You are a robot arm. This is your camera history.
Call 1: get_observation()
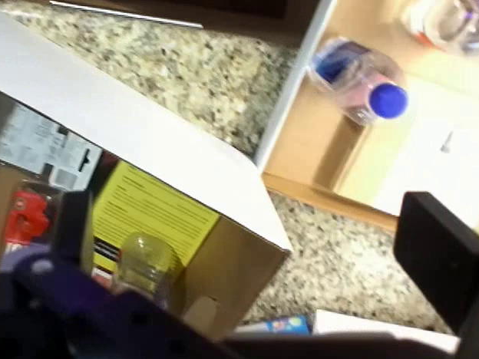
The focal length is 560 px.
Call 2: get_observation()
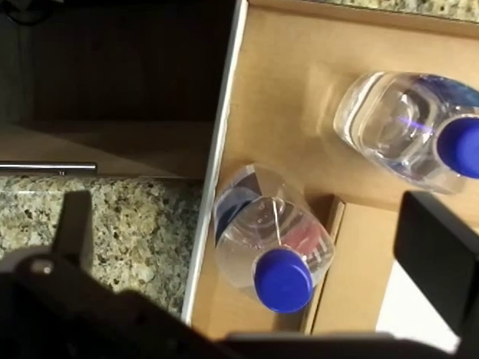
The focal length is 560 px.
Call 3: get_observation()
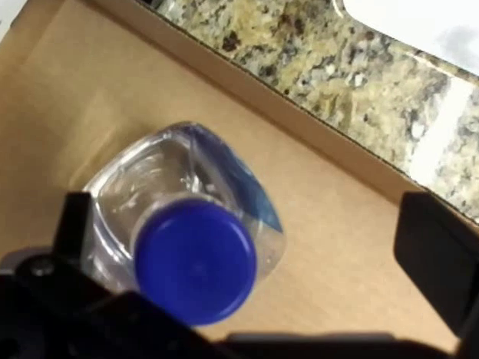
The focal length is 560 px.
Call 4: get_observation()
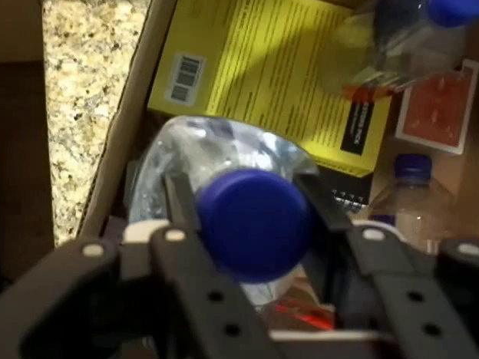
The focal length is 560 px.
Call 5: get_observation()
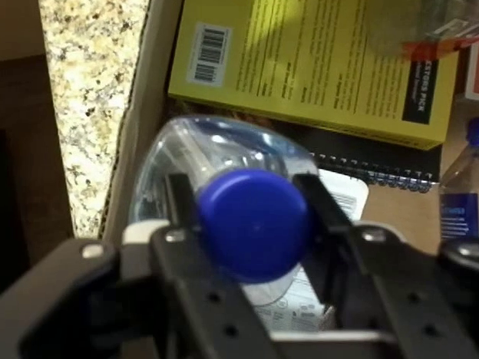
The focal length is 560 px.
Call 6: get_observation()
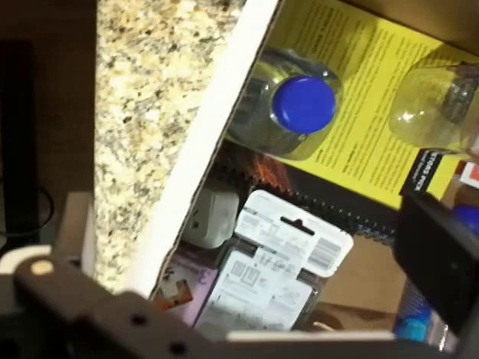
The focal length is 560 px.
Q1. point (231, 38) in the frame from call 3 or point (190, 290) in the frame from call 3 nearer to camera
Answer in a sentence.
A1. Between point (231, 38) in the frame from call 3 and point (190, 290) in the frame from call 3, the lens is nearest to point (190, 290) in the frame from call 3.

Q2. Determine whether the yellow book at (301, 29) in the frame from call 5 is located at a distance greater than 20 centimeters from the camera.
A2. Yes

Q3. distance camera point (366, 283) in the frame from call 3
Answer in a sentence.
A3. The picture puts point (366, 283) in the frame from call 3 at a depth of 33.7 centimeters.

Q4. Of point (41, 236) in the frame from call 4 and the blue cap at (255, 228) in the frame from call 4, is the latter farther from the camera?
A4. No

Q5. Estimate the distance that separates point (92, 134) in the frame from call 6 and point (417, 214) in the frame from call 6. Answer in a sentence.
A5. Point (417, 214) in the frame from call 6 lies at a distance from point (92, 134) in the frame from call 6 of about 125.6 centimeters.

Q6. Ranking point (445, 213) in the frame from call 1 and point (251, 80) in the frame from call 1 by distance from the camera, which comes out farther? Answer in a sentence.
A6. Between point (445, 213) in the frame from call 1 and point (251, 80) in the frame from call 1, the one lying at greater depth is point (251, 80) in the frame from call 1.

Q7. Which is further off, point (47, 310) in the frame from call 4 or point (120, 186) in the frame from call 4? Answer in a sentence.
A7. Of point (47, 310) in the frame from call 4 and point (120, 186) in the frame from call 4, the one farther from the camera is point (120, 186) in the frame from call 4.

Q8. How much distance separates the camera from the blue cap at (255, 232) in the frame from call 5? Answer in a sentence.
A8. The camera is separated from the blue cap at (255, 232) in the frame from call 5 by 15.2 centimeters.

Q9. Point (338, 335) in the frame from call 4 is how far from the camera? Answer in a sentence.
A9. The depth at point (338, 335) in the frame from call 4 is 10.4 centimeters.

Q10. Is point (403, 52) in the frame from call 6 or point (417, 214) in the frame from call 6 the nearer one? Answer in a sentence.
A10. When point (403, 52) in the frame from call 6 and point (417, 214) in the frame from call 6 are compared by distance to the camera, the closer is point (417, 214) in the frame from call 6.

